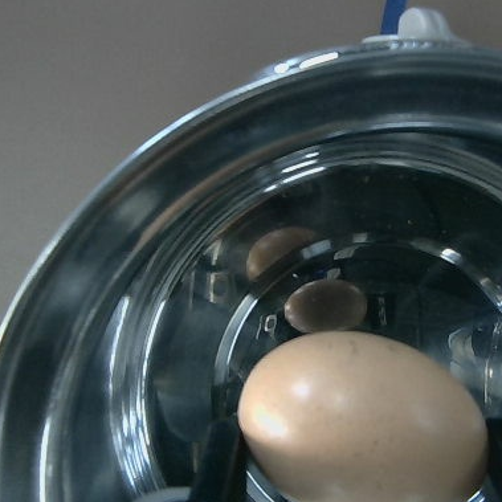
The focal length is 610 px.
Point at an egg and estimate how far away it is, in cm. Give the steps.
Location: (358, 427)
Edge pixels: (239, 400), (485, 462)
Size in the image = sqrt((485 - 239)^2 + (462 - 400)^2) = 254 px
True size: about 6.1 cm
Depth = focal length * true size / size in the image = 610 * 6.1 / 254 = 14.6 cm
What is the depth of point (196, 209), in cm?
18.8
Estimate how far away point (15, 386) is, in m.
0.16
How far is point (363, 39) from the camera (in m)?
0.29
